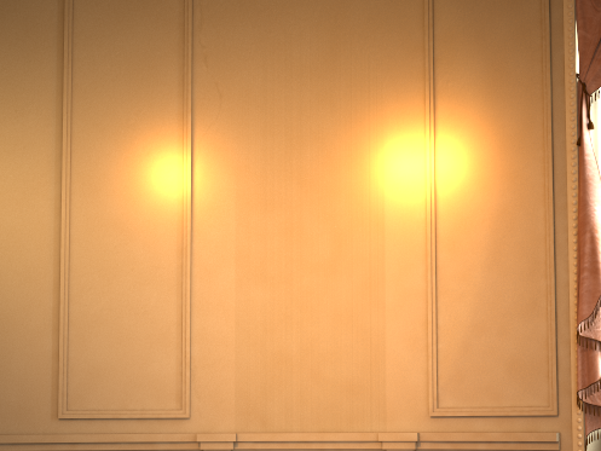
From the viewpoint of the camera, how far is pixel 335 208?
5957mm

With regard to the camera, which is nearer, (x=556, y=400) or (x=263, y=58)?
(x=556, y=400)

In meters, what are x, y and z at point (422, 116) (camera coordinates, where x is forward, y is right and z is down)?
(5.88, 0.66, -0.59)

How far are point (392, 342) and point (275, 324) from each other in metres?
0.67

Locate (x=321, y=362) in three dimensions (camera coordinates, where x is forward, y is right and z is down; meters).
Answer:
(5.83, 0.11, 0.75)

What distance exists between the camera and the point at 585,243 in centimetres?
513

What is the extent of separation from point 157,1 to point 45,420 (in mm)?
2431

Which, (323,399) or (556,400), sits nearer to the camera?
(556,400)

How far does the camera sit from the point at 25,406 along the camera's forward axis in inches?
228

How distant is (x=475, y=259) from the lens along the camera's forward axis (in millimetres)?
5606

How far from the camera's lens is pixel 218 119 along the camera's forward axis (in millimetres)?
6162

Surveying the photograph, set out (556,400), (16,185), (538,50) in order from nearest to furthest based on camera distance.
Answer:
(556,400), (538,50), (16,185)

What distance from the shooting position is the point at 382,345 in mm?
5736

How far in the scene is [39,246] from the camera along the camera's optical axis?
596 centimetres

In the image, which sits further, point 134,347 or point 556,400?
point 134,347

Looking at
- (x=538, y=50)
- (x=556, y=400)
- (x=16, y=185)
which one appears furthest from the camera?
(x=16, y=185)

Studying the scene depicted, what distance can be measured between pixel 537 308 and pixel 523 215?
19.3 inches

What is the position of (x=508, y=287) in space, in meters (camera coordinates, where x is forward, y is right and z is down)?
(5.49, 1.07, 0.32)

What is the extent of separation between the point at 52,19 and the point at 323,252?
1992 mm

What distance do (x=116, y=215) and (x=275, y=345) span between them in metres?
1.14

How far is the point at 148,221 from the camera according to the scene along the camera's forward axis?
6062 millimetres

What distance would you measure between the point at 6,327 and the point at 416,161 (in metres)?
2.39

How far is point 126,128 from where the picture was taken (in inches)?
242
